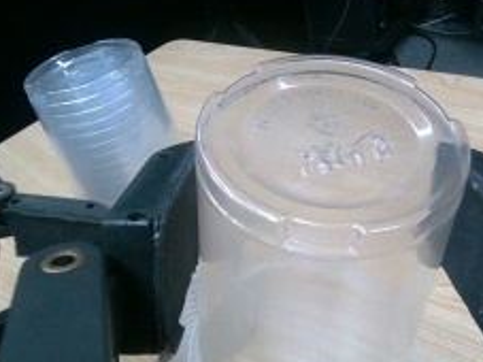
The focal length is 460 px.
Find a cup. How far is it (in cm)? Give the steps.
Pixel: (332, 150)
Endpoints: (201, 231), (445, 241)
Apparent span = √((445 - 201)² + (241 - 231)²) = 244 px
Actual span ≈ 4.4 cm
Distance from the camera = focal length · actual span / apparent span = 460 · 4.4 / 244 = 8.3 cm
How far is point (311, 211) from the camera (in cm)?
7.2
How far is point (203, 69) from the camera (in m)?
0.622
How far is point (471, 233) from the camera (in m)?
0.086
